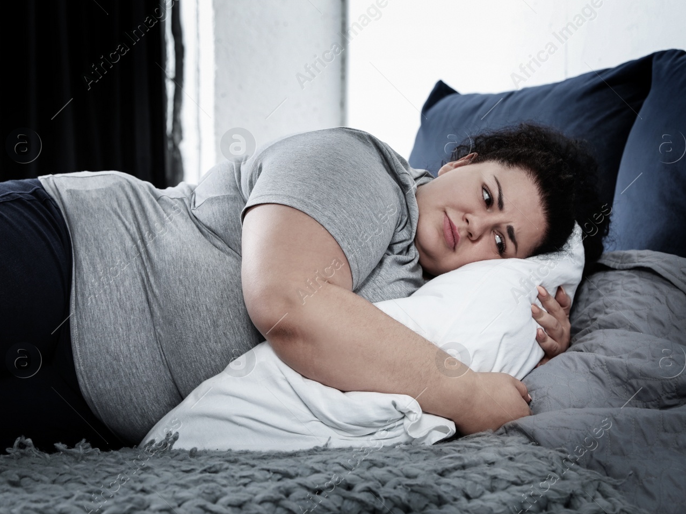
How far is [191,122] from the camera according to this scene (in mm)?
2855

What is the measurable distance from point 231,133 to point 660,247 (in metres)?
2.08

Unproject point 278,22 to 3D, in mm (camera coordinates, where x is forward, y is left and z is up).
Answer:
(2885, 311, 1131)

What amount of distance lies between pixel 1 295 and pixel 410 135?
80.1 inches

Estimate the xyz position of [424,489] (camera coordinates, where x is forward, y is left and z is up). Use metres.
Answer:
(0.57, -0.08, -0.22)

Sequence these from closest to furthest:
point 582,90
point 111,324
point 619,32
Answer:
1. point 111,324
2. point 582,90
3. point 619,32

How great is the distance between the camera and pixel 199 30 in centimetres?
280

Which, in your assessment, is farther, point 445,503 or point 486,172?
point 486,172

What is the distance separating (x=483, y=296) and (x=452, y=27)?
1.73 meters

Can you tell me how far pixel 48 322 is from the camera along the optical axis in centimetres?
84

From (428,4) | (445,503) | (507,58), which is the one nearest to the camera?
(445,503)

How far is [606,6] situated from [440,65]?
2.68ft

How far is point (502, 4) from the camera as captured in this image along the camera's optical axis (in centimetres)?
207

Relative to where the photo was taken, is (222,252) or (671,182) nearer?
(222,252)

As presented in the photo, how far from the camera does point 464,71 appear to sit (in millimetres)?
2278

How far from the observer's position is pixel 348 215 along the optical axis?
847 millimetres

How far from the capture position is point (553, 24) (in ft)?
6.14

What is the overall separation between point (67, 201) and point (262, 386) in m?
0.44

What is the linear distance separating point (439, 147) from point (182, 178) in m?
1.59

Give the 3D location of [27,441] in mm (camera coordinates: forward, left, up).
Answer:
(765, 400, -235)

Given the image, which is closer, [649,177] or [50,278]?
[50,278]

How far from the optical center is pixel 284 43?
292 centimetres

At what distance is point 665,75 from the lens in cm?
125
